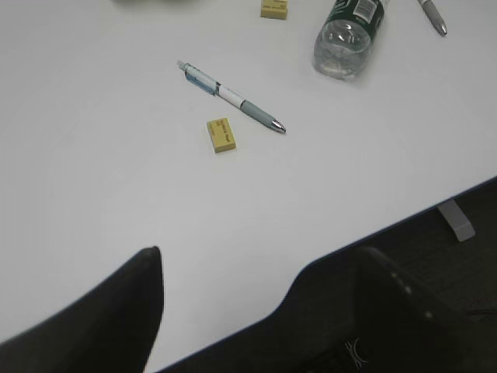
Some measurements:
How do I reposition the tool tip sideways and up or down so it's aimed at the bottle? -> Right: 0.096m and up: 0.060m.
For the fingers to point straight at the blue-and-grey pen at x=203, y=81, how much horizontal and vertical travel is needed? -> Left: 0.054m and up: 0.016m.
how far do the fingers have to go forward to get to the bottle -> Approx. 0.319m.
